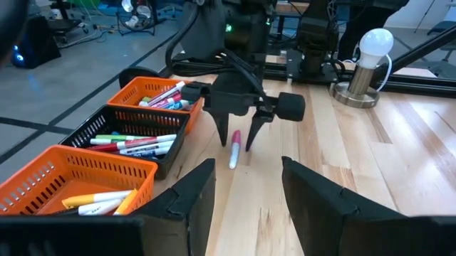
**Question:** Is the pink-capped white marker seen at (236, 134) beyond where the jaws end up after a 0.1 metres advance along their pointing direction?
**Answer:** Yep.

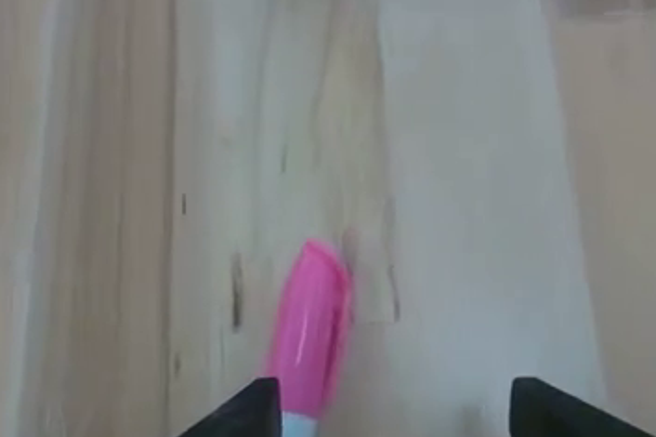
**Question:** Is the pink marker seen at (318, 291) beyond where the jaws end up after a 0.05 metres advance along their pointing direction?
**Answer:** Nope.

